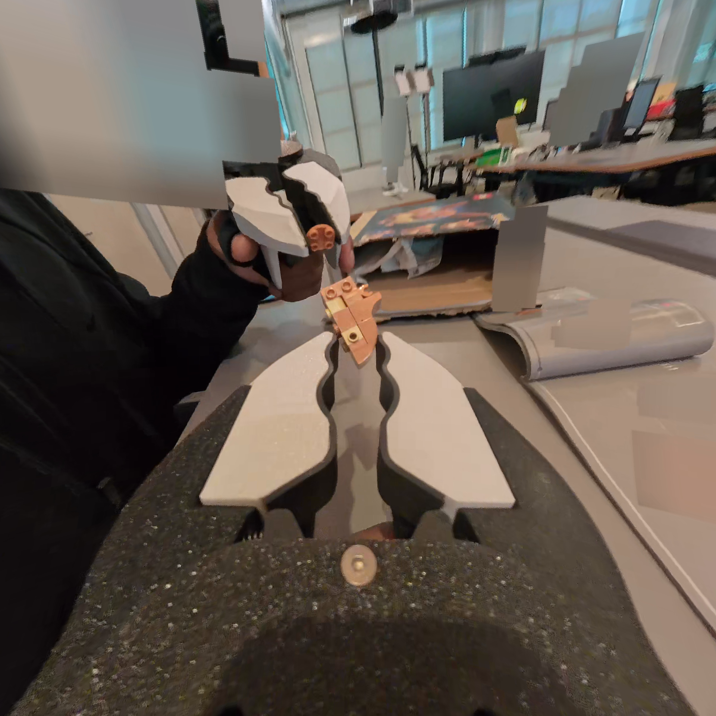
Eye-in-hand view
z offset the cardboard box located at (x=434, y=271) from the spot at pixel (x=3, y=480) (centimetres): 32.0
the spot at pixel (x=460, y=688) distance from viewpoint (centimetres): 3.8
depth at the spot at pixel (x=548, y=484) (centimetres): 6.7
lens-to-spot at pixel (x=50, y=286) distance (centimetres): 21.8
